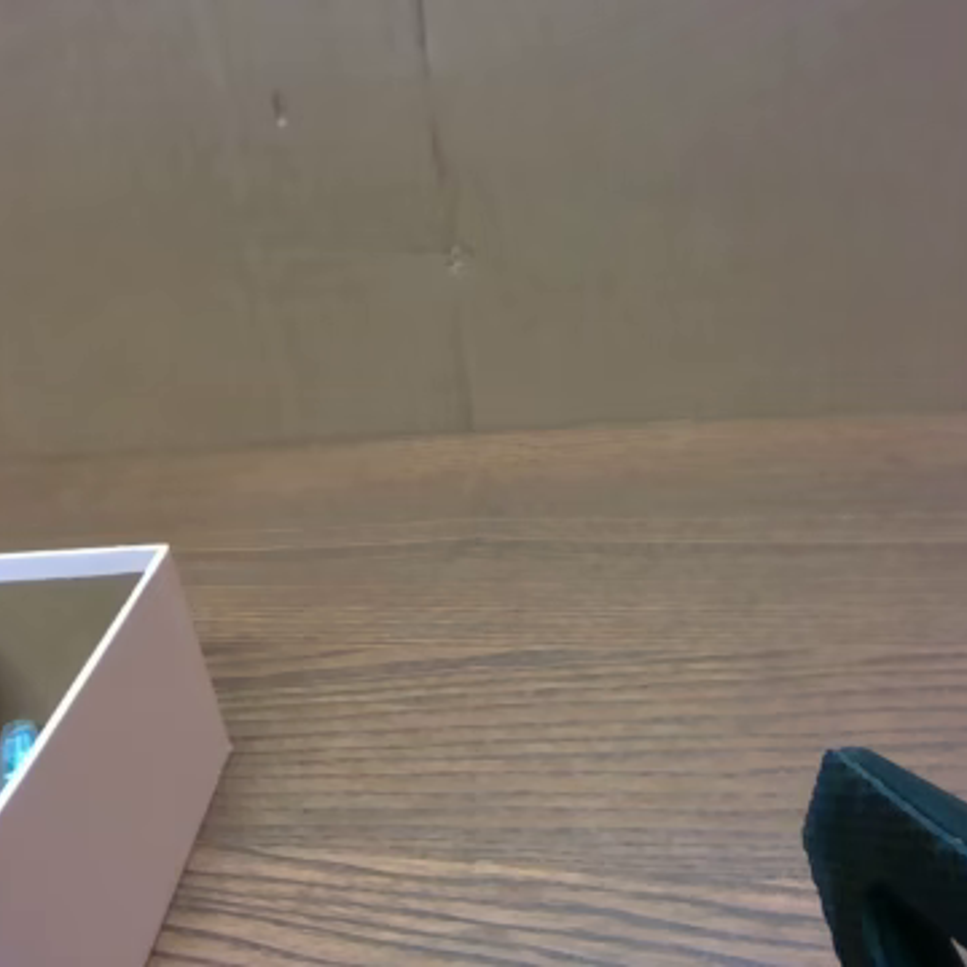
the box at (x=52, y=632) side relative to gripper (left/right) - Left.
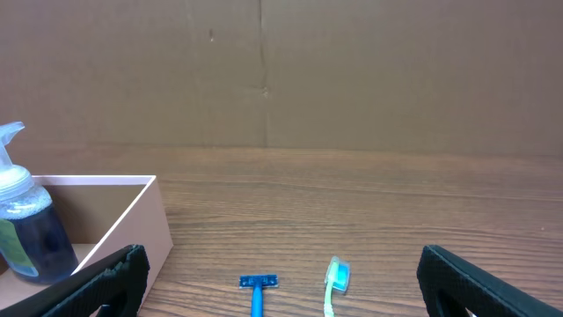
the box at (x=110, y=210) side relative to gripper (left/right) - Left.
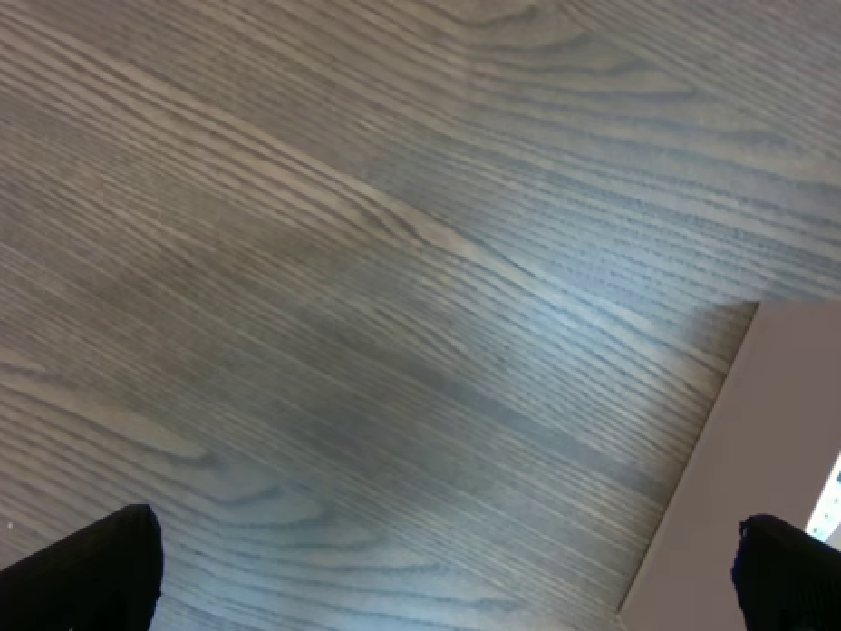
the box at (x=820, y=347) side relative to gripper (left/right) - Right.
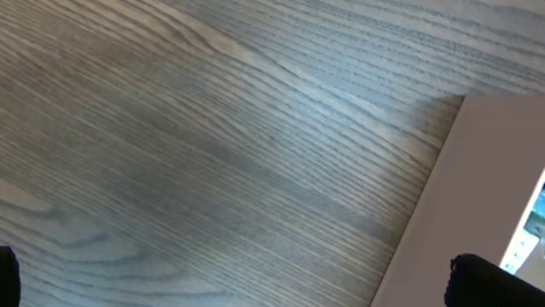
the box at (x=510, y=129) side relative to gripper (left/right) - Right.
